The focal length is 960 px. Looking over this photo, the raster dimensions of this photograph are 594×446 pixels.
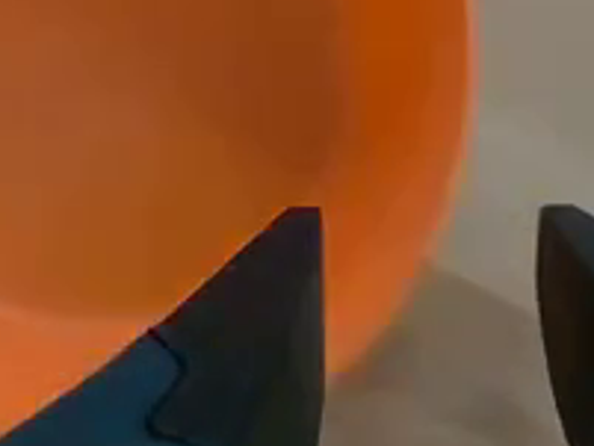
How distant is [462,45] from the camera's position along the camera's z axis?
130 mm

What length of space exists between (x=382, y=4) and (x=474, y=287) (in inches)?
2.13

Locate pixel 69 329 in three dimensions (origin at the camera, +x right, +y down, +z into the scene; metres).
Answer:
(-0.039, 0.018, 0.175)

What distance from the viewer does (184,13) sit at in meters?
0.173

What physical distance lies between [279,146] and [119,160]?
2.9 centimetres

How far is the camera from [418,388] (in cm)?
17.7

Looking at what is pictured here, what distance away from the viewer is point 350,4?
17.0 cm

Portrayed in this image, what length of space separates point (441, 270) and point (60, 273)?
68mm

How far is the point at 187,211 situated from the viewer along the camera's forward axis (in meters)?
0.175

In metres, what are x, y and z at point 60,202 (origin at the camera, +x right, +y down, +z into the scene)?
(-0.042, -0.004, 0.176)

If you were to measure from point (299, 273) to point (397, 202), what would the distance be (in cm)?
6.4

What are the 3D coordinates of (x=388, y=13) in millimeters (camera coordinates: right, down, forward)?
(16, -36, 159)

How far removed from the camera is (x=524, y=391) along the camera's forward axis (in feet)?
0.581

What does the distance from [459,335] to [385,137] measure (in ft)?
0.131

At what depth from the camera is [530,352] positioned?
17.7cm

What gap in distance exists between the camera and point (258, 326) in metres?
0.078

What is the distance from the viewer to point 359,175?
0.552 feet
